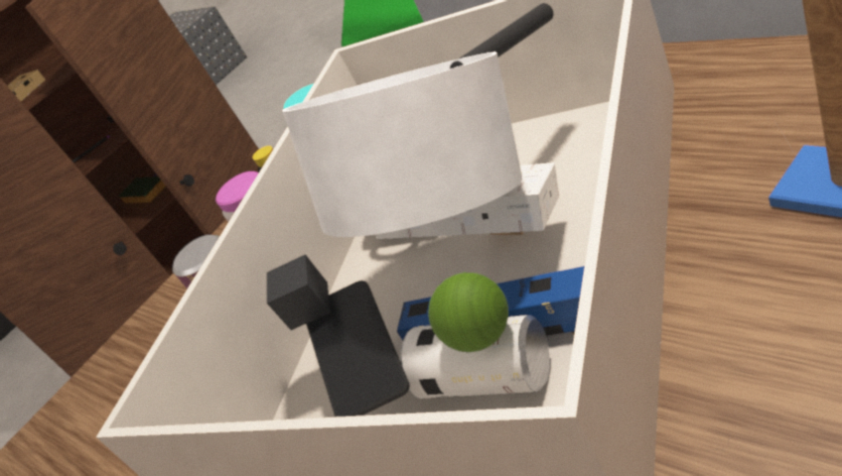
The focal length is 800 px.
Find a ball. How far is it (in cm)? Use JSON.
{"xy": [468, 312], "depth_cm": 63.4}
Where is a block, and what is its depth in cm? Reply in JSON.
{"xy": [297, 293], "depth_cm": 74.5}
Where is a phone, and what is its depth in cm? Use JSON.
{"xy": [356, 353], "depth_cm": 73.1}
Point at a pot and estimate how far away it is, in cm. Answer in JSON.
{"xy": [412, 141], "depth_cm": 63.8}
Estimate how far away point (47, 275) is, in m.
1.696
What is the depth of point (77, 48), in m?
1.585
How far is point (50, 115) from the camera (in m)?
1.934
